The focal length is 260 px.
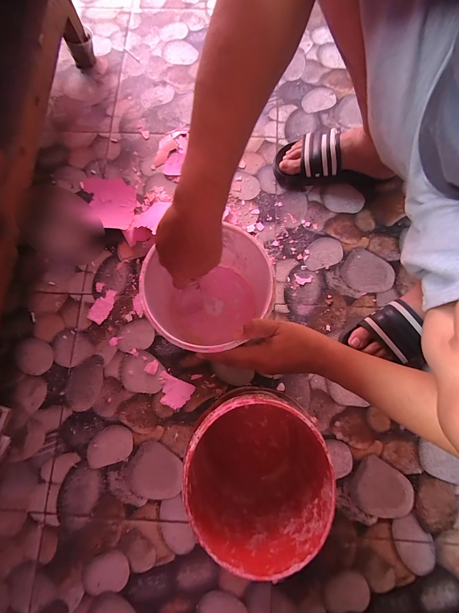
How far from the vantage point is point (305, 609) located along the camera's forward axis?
425 millimetres

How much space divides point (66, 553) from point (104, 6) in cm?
128.6

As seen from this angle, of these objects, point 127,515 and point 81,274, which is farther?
point 81,274

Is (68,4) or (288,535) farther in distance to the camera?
(68,4)

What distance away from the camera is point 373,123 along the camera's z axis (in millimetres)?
399

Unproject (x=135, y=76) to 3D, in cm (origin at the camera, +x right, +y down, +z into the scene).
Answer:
(-23.9, -58.2, 65.1)

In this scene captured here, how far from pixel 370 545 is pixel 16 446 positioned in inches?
25.87

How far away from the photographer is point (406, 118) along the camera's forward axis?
345 millimetres

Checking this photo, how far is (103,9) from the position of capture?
0.709 metres

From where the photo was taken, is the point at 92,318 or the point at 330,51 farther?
the point at 330,51

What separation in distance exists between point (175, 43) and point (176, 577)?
115.9cm

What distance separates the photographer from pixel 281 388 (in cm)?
48.7

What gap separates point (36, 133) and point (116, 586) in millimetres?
841

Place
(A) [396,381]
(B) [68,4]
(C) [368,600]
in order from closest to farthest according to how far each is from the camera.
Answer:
1. (A) [396,381]
2. (C) [368,600]
3. (B) [68,4]

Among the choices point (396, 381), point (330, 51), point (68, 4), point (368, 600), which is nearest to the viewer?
point (396, 381)

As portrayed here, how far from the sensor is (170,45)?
0.669 m

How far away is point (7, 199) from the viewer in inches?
16.96

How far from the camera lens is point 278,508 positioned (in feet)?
1.239

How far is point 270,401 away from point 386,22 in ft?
1.448

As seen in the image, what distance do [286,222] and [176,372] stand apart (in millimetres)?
390

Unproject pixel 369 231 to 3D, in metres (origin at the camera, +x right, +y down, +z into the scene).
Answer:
(0.302, -0.161, 0.553)

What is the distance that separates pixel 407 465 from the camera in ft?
1.510

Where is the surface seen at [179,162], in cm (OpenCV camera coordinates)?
(-11.5, -32.8, 58.6)
